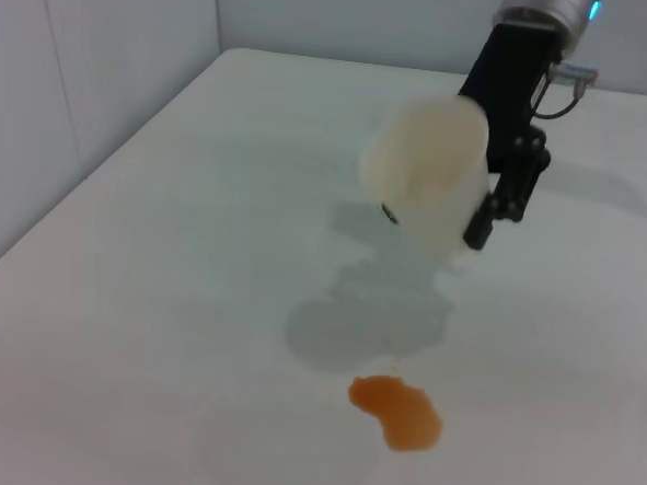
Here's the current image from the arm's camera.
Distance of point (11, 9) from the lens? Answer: Approximately 510 mm.
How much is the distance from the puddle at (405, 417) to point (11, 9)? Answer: Approximately 420 mm.
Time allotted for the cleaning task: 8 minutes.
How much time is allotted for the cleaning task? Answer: The time allotted for the cleaning task is 8 minutes.
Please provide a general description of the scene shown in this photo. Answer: A robot arm with a black gripper extends over a white surface, holding a blurred white and cream object that casts a shadow below. An orange patch, resembling a spill, lies on the surface in the foreground. Pale grey walls or panels stand behind and to the left.
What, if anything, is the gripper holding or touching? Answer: The gripper is holding a blurred, rounded white and cream object.
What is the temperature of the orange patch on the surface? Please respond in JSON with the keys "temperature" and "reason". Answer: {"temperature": null, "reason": "The temperature cannot be determined from a photo."}
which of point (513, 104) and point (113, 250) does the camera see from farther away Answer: Point (113, 250).
